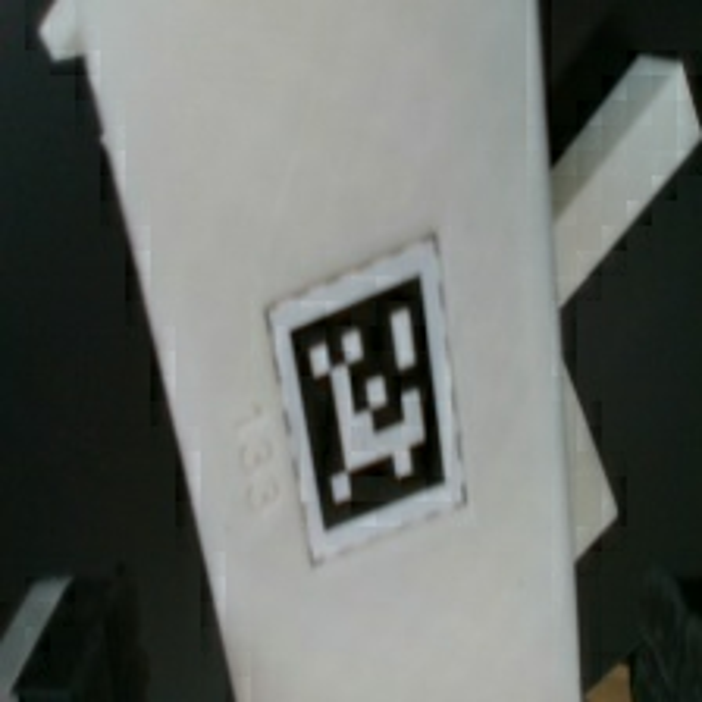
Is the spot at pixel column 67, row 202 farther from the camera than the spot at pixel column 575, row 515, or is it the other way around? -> spot at pixel column 67, row 202
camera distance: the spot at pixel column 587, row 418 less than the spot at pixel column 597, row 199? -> No
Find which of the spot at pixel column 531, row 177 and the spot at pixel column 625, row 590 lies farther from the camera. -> spot at pixel column 625, row 590
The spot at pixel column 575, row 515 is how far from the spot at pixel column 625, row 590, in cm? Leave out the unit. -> 21.1
